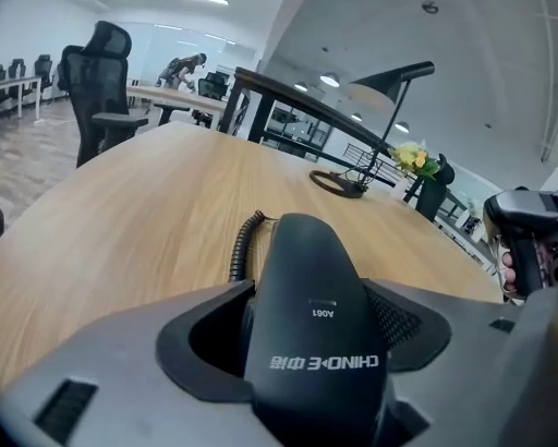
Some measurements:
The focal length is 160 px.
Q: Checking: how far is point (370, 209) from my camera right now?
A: about 42.4cm
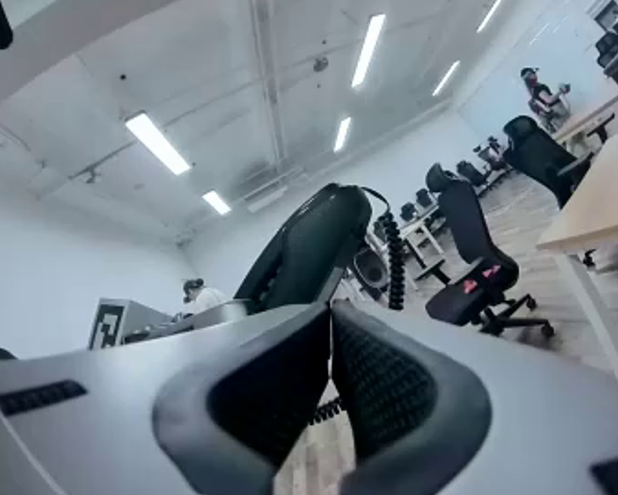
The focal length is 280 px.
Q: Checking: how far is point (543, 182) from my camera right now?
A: about 136.3cm
